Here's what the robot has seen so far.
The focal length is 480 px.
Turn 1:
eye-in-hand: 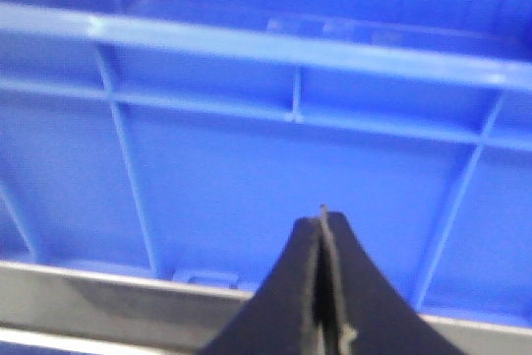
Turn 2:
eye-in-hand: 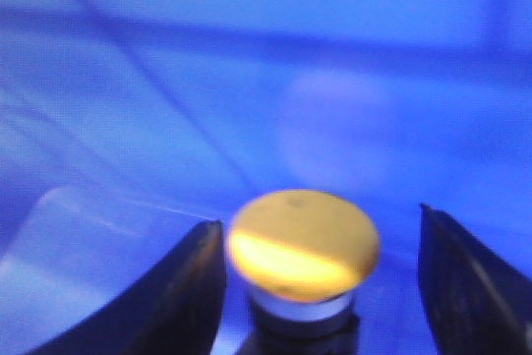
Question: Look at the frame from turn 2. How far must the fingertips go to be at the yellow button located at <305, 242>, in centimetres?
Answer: 0.6 centimeters.

